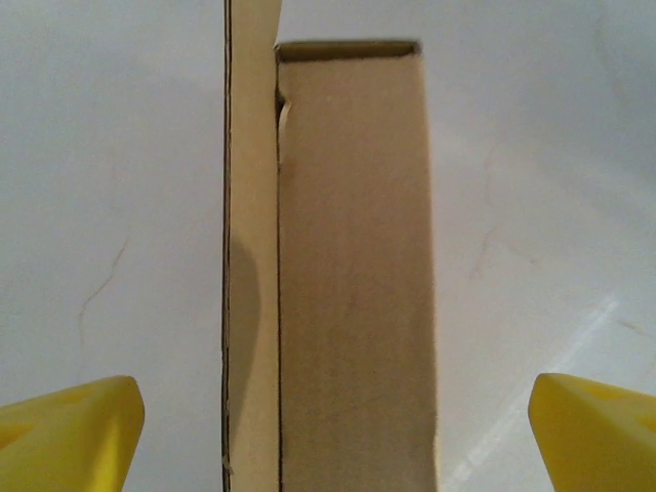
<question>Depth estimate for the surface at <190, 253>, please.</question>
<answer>30.1 centimeters.</answer>
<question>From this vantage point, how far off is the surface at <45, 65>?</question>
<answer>32.1 centimeters.</answer>
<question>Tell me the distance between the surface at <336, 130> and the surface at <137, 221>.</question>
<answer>22.4 centimeters.</answer>
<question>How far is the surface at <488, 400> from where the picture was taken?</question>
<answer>27.6 centimeters.</answer>
